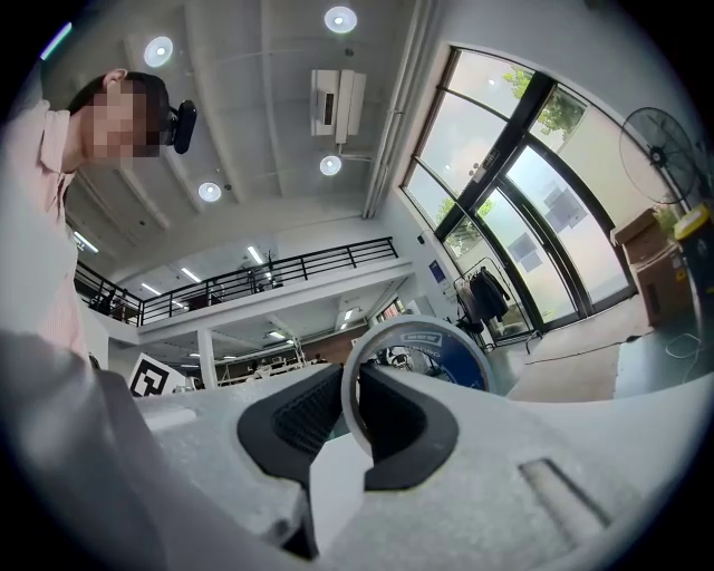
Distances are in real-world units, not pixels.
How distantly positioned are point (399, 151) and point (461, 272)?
3.199m

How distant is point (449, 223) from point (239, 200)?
19.699 ft

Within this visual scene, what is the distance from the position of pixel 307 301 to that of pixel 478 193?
3.972 meters

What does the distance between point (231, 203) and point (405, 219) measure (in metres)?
5.605

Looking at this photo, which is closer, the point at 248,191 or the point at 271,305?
the point at 271,305

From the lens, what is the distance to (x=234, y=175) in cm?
384.5

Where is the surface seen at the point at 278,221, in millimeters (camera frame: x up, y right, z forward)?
(1871, -2291, 4811)

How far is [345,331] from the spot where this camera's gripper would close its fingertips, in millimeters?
7674

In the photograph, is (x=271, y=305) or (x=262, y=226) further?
(x=262, y=226)

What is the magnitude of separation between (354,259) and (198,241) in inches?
199.25

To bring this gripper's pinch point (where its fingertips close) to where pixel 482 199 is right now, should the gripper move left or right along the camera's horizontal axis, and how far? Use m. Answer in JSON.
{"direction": "right", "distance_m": 2.241}

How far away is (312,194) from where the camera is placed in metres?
5.237

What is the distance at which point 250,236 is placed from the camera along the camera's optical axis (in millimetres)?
4512

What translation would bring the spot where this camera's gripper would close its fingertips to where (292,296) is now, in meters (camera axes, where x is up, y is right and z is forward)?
(-0.265, -1.338, 3.565)

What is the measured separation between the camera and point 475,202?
244.4 centimetres

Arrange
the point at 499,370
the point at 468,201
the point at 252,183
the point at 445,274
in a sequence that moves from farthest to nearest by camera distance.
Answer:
the point at 252,183, the point at 445,274, the point at 468,201, the point at 499,370

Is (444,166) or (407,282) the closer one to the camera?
(444,166)

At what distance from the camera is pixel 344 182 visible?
16.721 feet

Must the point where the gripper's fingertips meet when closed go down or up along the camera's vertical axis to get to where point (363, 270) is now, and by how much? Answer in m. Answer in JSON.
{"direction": "up", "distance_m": 0.334}

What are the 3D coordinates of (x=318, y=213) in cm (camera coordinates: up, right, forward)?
(216.5, -108.0, 507.4)

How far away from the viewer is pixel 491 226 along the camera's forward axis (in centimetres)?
234.3

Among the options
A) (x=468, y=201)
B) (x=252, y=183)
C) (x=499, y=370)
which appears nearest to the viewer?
(x=499, y=370)

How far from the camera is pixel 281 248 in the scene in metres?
4.568

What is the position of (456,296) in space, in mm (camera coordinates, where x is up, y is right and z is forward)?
(-284, 2084, 3066)

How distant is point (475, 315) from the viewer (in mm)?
2496

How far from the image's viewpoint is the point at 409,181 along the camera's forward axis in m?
3.980

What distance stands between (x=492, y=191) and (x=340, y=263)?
3692mm
